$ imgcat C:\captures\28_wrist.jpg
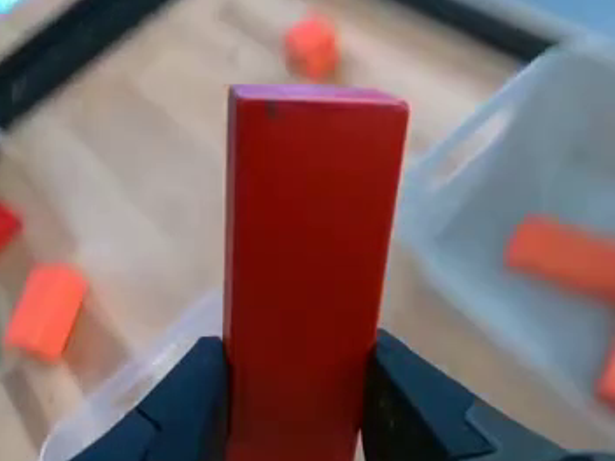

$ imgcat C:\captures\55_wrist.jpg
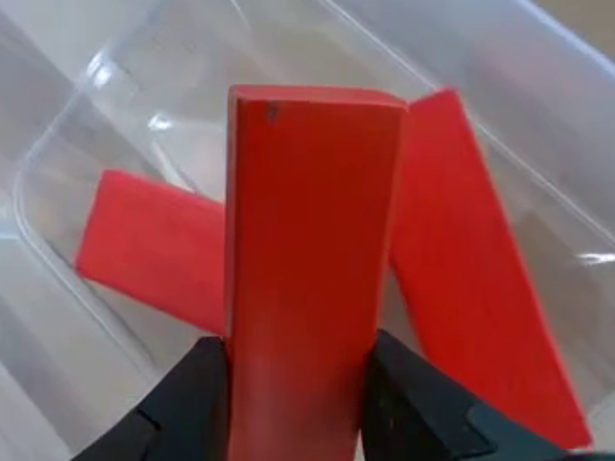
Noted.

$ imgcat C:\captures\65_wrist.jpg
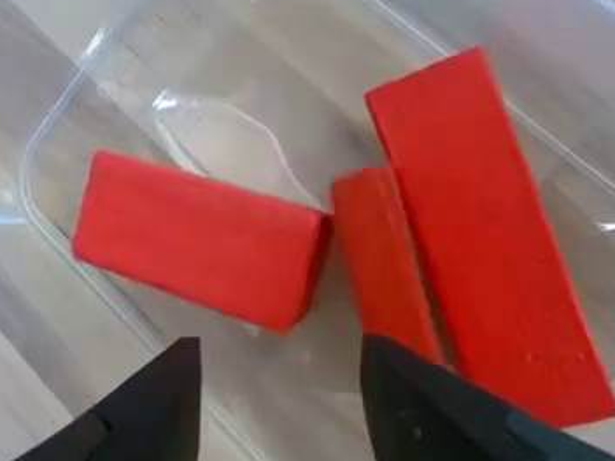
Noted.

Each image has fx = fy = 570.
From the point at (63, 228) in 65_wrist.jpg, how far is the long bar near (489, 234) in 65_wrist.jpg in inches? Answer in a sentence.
The straight-line distance between the point at (63, 228) in 65_wrist.jpg and the long bar near (489, 234) in 65_wrist.jpg is 5.0 in.
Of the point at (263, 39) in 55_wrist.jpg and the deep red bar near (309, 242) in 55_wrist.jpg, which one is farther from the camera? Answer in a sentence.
Between the deep red bar near (309, 242) in 55_wrist.jpg and the point at (263, 39) in 55_wrist.jpg, the object deeper in the scene is the point at (263, 39) in 55_wrist.jpg.
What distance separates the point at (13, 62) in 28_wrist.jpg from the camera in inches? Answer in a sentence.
The range from the camera to the point at (13, 62) in 28_wrist.jpg is 20.8 in.
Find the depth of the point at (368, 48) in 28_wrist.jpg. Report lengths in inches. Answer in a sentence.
Along the camera's viewing axis, the point at (368, 48) in 28_wrist.jpg is 17.9 in out.
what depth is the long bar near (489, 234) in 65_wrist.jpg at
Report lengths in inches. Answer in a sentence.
The z-distance from the camera to the long bar near (489, 234) in 65_wrist.jpg is 5.4 in.
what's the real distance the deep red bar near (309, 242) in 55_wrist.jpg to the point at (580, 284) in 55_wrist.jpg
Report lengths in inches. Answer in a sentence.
The deep red bar near (309, 242) in 55_wrist.jpg and the point at (580, 284) in 55_wrist.jpg sit about 3.9 in from each other.
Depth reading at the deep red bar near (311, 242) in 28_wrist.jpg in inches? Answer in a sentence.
From the lens, the deep red bar near (311, 242) in 28_wrist.jpg is about 3.4 in away.
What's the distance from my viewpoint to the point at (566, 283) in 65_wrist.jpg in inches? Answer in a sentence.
The point at (566, 283) in 65_wrist.jpg has a depth from the camera of 5.2 in.
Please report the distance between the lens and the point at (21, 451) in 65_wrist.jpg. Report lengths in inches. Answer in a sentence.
The point at (21, 451) in 65_wrist.jpg lies at roughly 7.1 in from the camera.
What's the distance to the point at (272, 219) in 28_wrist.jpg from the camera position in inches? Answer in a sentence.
The range from the camera to the point at (272, 219) in 28_wrist.jpg is 3.4 in.
